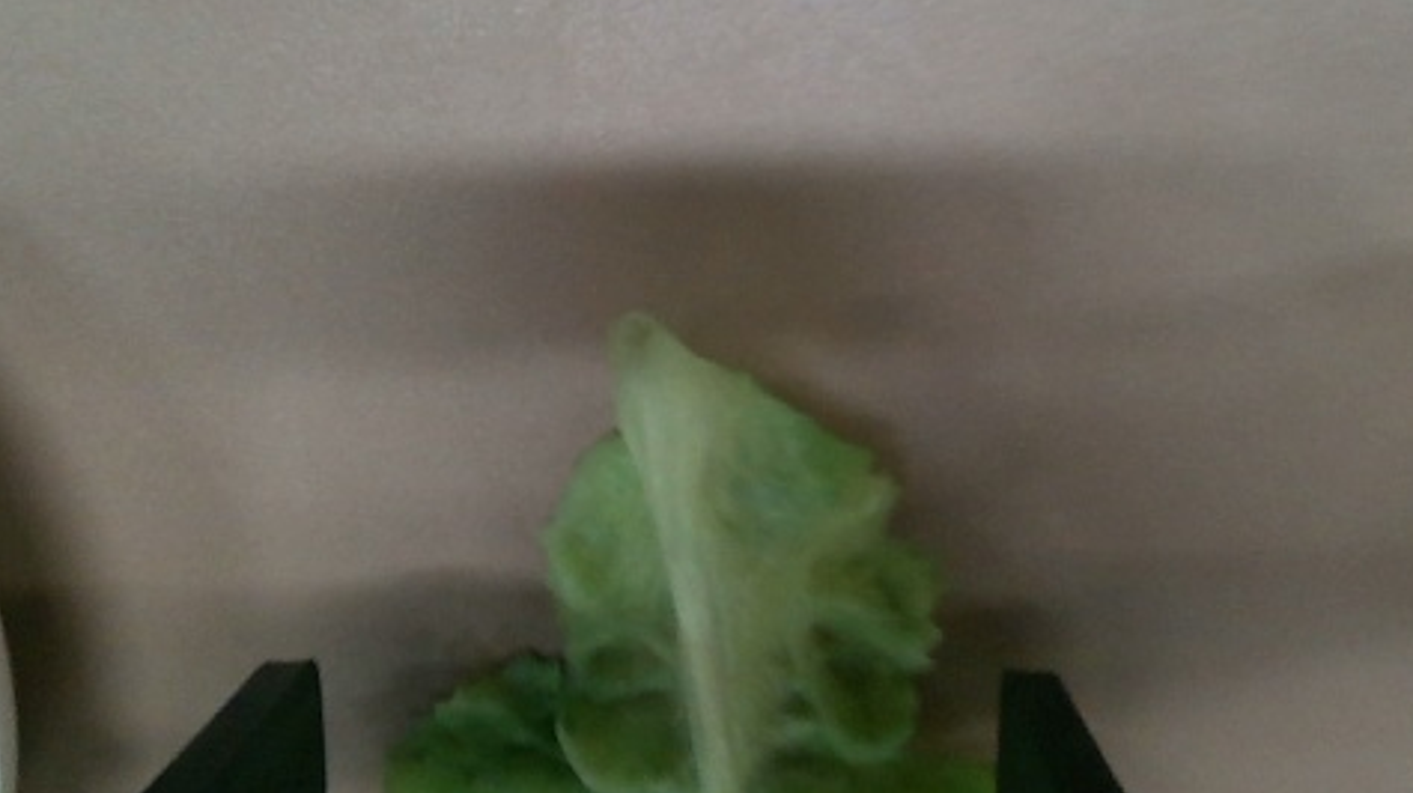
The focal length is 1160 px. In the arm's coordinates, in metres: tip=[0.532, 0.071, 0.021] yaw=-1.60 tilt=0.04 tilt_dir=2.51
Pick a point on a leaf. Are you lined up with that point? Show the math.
Leaf: pixel (716, 767)
Spot straight below the gripper: (674, 670)
Gap right in the picture: about 0.006 m
Gap up in the picture: about -0.015 m
Picture right, in the arm's axes = (cos(yaw), sin(yaw)) = (cos(-1.60), sin(-1.60)) = (-0.029, -1.000)
Picture up, in the arm's axes = (-sin(yaw), cos(yaw)) = (1.000, -0.029)
Move = gap right * picture right + gap up * picture up = 0.006 * (-0.029, -1.000) + (-0.015) * (1.000, -0.029) = (-0.015, -0.006) m
New position = tip + move = (0.532, 0.071) + (-0.015, -0.006) = (0.517, 0.065) m
Distance to move = sqrt((-0.015)^2 + (-0.006)^2) = 0.016 m
Lined up (within 0.02 m)? 0.016 < 0.02, so yes
